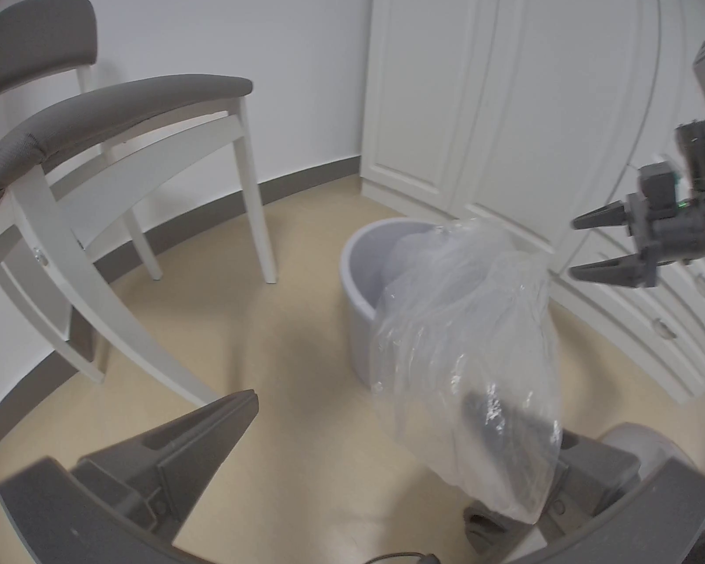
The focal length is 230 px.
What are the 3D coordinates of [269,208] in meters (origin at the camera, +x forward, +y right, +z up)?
(0.845, -0.329, 0.291)

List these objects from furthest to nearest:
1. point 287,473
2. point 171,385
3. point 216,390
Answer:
point 216,390 → point 287,473 → point 171,385

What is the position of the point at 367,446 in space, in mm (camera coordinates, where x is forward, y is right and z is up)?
(321, 24, -269)

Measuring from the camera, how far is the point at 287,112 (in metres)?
0.693

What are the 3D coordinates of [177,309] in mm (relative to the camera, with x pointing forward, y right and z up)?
(486, -441, -68)

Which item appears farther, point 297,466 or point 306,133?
point 306,133

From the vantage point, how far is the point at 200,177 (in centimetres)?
61.4

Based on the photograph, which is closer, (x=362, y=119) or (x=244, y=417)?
(x=244, y=417)

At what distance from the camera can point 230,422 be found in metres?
0.072

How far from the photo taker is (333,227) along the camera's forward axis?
762 mm

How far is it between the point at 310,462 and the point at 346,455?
0.058 m

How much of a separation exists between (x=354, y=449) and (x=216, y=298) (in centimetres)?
46.0

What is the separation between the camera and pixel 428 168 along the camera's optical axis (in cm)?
66.5

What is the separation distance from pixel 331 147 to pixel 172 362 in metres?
1.016

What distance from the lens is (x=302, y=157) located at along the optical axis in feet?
2.823

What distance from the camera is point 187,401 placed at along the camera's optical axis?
339mm

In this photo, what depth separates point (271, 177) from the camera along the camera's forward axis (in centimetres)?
81.3

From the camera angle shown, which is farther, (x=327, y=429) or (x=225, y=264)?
(x=225, y=264)

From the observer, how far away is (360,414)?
0.359 m

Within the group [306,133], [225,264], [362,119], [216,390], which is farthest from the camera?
[362,119]

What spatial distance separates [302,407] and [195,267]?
1.682 feet

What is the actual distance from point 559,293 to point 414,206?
576 millimetres

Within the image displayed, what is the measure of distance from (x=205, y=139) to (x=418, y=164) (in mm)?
649
